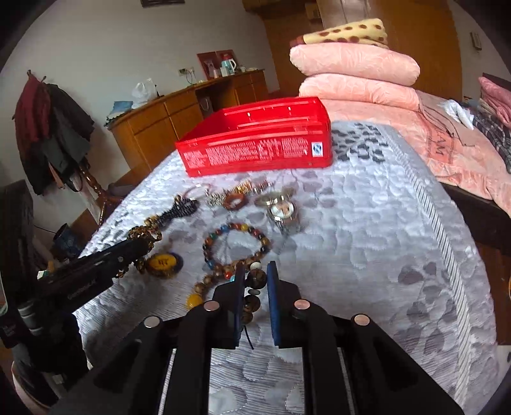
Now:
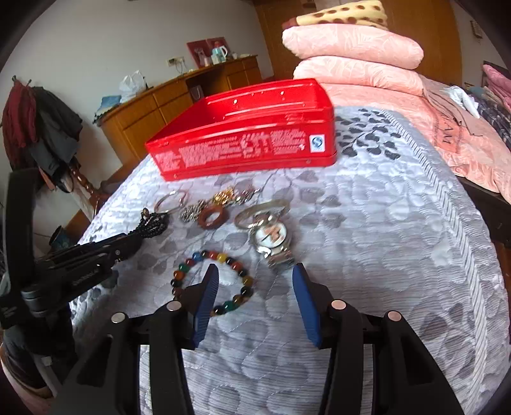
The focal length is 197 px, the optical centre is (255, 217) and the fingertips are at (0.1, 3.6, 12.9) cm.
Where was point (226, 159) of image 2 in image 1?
[245, 160]
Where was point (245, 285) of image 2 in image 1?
[263, 245]
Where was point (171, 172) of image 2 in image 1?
[196, 169]
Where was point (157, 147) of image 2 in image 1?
[187, 146]
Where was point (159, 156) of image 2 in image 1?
[187, 155]
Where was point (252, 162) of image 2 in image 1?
[265, 163]
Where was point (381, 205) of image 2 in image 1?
[366, 194]
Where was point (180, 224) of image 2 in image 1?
[207, 208]
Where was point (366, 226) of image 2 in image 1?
[353, 207]
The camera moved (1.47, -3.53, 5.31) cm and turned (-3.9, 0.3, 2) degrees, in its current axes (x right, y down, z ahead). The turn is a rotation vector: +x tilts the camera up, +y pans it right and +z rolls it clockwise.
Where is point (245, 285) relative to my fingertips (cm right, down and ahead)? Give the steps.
In image 1: (263, 245)
Lens distortion: small
Corrected for the turn = (263, 245) rotated by (3.9, -0.3, -2) degrees = (263, 231)
Shift in y = 231 - 285 = -54 px
Pixels from centre = 231 - 217 = 14 px
Depth = (focal length * move down - pixels from centre * move ahead) / shift = (197 * (-3.53) - 14 * 5.31) / (-54) = (-695.41 - 74.34) / (-54) = -769.75 / (-54) = 14.3 cm
Right of the camera ≈ -0.8 cm
Down from the camera ≈ 5.1 cm
From the fingertips = (right, down, depth) - fingertips = (-0.8, 5.1, 14.3) - (0.1, 3.6, 12.9) = (-0.9, 1.5, 1.4) cm
Is that point where the fingertips would close? maybe
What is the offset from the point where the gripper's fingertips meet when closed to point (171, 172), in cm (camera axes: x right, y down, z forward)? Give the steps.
In image 1: (196, 169)
Lens distortion: too large to triangulate
Depth ≈ 25.7 cm
Right of the camera ≈ -11.9 cm
Down from the camera ≈ -6.4 cm
From the fingertips = (right, down, depth) - fingertips = (-11.9, -6.4, 25.7) - (0.1, 3.6, 12.9) = (-12.0, -10.0, 12.8) cm
Is that point where the fingertips would close? no
